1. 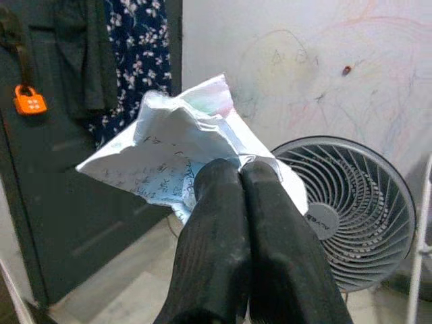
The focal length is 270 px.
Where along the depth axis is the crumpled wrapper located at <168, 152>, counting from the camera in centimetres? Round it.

Depth: 10 cm.

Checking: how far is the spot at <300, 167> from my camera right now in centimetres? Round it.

Looks like 42 cm.

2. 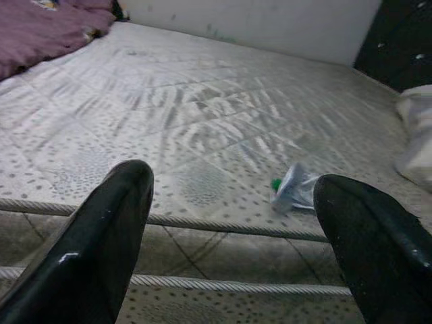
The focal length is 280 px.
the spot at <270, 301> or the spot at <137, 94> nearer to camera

The spot at <270, 301>, I think.

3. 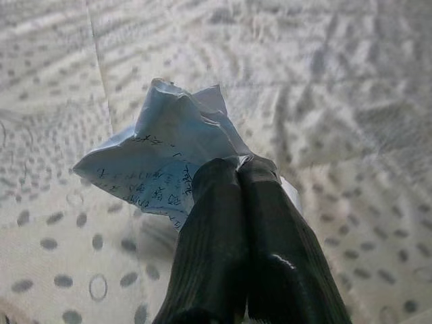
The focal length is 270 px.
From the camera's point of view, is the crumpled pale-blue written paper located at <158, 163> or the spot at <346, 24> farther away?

The spot at <346, 24> is the farther one.

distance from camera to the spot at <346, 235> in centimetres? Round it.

I'd estimate 16 cm.

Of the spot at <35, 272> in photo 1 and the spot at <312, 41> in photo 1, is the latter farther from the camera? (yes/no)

Yes

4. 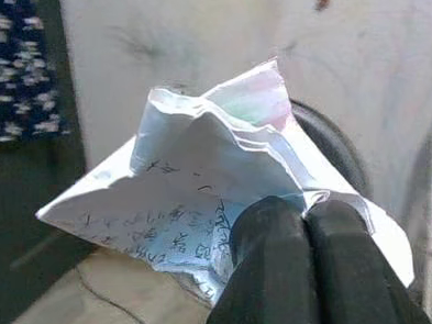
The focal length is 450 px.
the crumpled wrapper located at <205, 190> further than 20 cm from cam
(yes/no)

No

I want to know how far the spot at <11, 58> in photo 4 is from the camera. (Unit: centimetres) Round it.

Maybe 107 cm.

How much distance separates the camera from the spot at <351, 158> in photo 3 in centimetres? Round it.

Roughly 21 cm.

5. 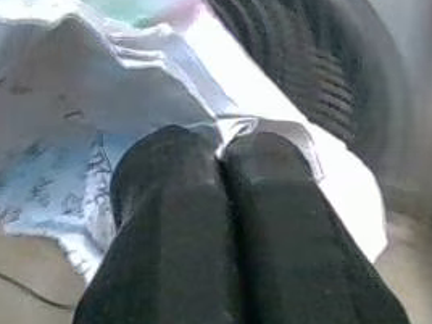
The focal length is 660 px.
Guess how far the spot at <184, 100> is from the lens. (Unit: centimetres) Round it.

Looks like 11 cm.

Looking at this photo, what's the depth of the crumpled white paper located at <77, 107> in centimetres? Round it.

It's roughly 11 cm from the lens.

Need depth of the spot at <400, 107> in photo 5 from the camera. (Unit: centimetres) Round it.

It's 40 cm away.

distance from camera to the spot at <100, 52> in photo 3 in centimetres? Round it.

26 cm.

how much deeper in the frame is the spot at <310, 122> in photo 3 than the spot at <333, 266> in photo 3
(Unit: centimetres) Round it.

It's 8 cm farther away.

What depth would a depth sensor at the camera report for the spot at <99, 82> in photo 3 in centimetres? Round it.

23 cm, roughly.

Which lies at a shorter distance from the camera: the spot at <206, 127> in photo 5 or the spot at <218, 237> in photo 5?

That's the spot at <218, 237> in photo 5.

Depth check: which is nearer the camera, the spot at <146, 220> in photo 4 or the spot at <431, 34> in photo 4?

The closer one is the spot at <146, 220> in photo 4.

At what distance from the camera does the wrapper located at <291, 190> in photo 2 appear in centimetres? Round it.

Roughly 35 cm.

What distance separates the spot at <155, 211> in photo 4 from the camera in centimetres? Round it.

It's roughly 11 cm from the lens.

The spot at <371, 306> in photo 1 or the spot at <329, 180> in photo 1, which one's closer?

The spot at <329, 180> in photo 1.

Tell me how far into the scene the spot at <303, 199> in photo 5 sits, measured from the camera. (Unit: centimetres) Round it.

Roughly 8 cm from the viewpoint.

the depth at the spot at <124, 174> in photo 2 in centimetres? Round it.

Estimated at 8 cm.

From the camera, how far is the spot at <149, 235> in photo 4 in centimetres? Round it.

I'd say 11 cm.

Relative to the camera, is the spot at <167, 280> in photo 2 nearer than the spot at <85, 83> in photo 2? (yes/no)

Yes

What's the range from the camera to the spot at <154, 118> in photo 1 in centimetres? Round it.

9 cm.

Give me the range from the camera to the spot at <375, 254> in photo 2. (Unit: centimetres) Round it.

7 cm.

